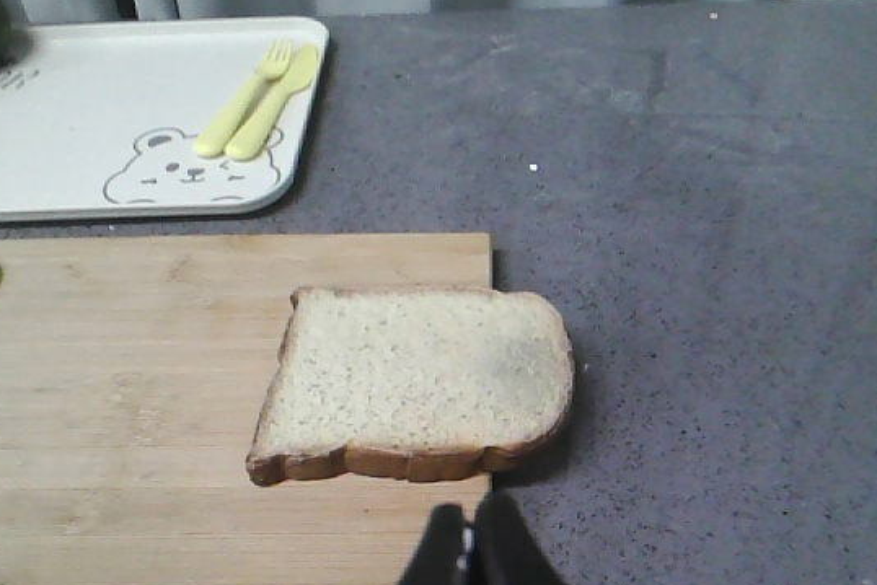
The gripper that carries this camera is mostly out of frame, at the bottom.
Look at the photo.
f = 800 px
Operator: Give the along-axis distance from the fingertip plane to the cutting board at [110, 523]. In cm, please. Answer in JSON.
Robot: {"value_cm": 18.8}
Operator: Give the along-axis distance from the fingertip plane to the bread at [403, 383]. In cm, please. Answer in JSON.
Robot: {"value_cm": 23.4}
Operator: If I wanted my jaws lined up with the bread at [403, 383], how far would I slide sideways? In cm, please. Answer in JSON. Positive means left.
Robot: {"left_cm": 3.3}
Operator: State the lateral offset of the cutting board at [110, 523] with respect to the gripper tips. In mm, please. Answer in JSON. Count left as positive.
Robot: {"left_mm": 152}
